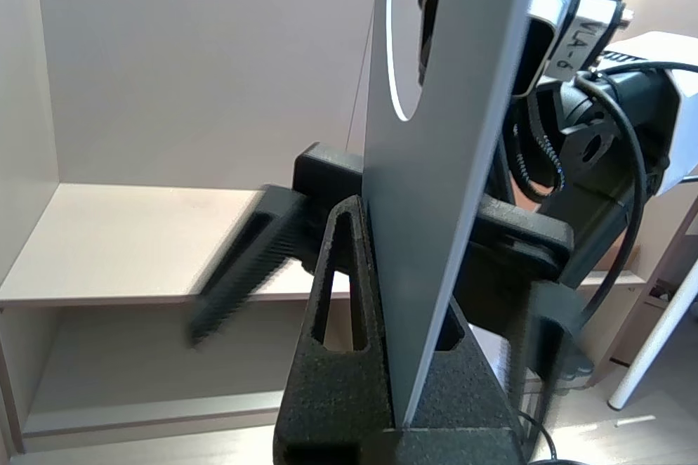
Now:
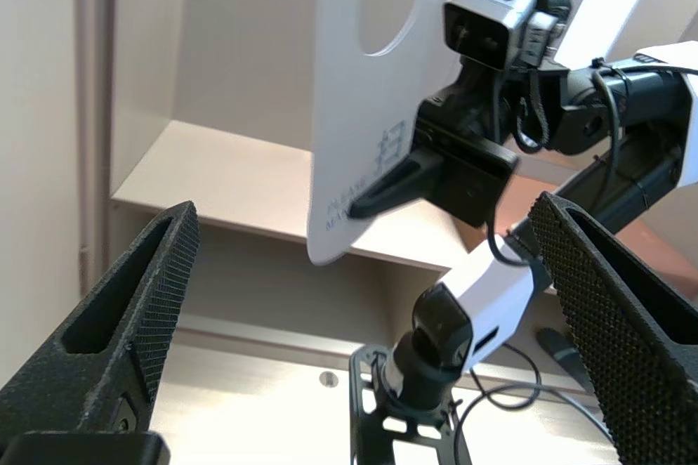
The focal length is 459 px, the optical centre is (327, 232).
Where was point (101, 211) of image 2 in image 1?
out of view
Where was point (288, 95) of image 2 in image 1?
[190, 133]
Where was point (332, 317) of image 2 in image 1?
[287, 363]
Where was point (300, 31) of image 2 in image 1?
[190, 62]
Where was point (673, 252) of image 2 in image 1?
hidden
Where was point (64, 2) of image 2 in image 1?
out of view
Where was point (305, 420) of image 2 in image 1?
out of view
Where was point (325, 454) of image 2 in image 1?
out of view
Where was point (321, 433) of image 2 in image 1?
out of view
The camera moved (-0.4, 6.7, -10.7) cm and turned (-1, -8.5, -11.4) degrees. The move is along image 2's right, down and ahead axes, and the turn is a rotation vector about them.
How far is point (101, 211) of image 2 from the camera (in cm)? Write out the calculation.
In image 1: out of view, so can't triangulate
Depth by eye ≈ 90.6 cm
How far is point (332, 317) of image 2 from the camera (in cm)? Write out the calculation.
In image 1: (287, 363)
Lens distortion: small
Corrected for the turn = (287, 363) rotated by (1, 8.5, 11.4) degrees = (331, 350)
Shift in y = 350 − 317 = 33 px
Pixels from centre = 350 − 232 = 118 px
Depth = (focal length × move down − pixels from centre × move ahead) / shift = (459 × 6.7 − 118 × (-10.7)) / 33 = (3075.3 − (-1262.6)) / 33 = 4337.9 / 33 = 131.5 cm
